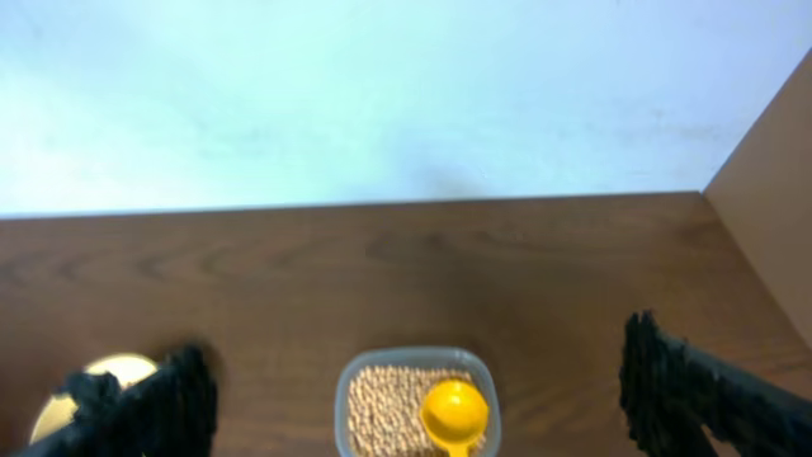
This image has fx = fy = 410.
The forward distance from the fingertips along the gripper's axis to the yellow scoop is 23.6 centimetres.
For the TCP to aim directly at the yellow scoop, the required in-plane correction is 5.3 centimetres right and 27.3 centimetres down.
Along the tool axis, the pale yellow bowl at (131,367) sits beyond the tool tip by 24.9 centimetres.
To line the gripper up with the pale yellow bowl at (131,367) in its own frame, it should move 28.2 centimetres left and 23.7 centimetres down.
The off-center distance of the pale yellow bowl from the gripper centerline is 28.2 centimetres left.
